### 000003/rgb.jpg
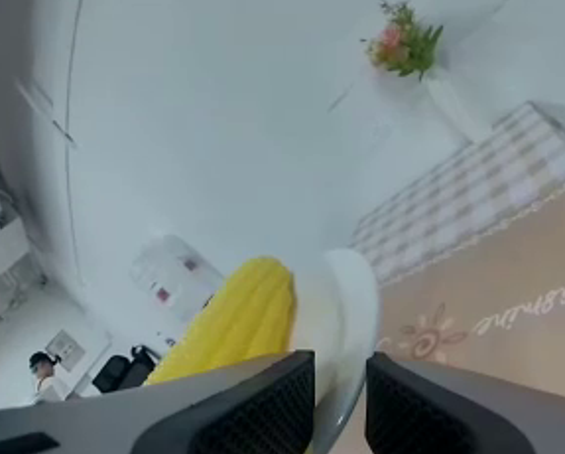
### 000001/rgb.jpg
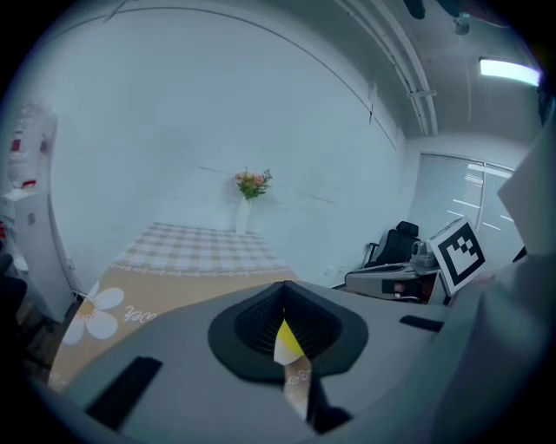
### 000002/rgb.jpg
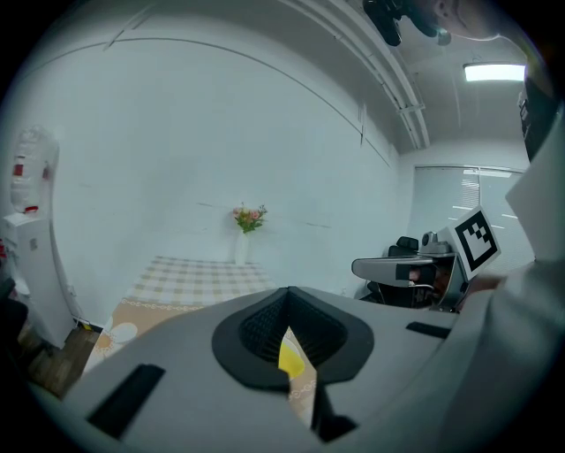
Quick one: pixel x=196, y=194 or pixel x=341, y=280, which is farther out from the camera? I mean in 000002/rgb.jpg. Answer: The farther one is pixel x=341, y=280.
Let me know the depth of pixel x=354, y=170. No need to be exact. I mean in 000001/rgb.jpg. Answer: Close to 1.1 m.
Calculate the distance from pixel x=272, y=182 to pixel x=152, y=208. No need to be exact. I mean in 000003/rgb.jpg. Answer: Estimated: 0.8 m.
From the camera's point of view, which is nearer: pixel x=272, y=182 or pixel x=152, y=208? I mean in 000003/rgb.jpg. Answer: It looks like pixel x=272, y=182 is nearer.
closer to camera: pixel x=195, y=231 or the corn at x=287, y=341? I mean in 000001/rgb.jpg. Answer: The corn at x=287, y=341 is closest.
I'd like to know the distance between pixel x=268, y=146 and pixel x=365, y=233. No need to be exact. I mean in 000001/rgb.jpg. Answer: That's roughly 1.5 m.
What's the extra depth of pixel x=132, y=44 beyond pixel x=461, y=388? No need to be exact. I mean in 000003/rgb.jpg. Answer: Around 0.9 m, I think.
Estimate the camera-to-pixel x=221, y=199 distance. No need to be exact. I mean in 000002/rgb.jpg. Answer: I'd say 0.7 m.
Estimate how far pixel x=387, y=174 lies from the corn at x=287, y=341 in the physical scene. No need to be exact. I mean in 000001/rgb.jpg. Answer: roughly 2.1 m
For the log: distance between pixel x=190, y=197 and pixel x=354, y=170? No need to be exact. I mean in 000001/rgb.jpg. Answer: About 1.3 m.
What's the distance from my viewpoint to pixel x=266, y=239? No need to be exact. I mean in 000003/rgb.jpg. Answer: I'd say 1.3 m.
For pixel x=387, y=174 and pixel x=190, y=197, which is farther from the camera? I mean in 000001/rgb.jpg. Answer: Probably pixel x=387, y=174.
